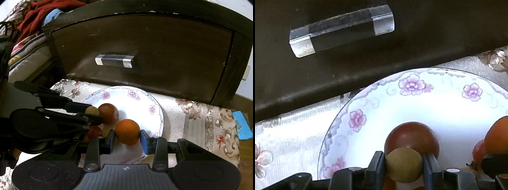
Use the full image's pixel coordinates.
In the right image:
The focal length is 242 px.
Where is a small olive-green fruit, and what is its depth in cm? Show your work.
Position in the image: (404, 164)
Edge pixels: (403, 147), (405, 183)
Apparent span = sqrt((405 - 403)^2 + (183 - 147)^2) = 36 px
True span ≈ 2.2 cm
Distance = focal length * true span / apparent span = 242 * 2.2 / 36 = 14.8 cm
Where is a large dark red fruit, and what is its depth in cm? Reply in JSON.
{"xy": [411, 137], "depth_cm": 17.1}
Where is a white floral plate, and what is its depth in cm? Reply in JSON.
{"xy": [468, 104], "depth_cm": 22.5}
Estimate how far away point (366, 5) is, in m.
0.196
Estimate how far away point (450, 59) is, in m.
0.274
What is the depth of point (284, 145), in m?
0.219
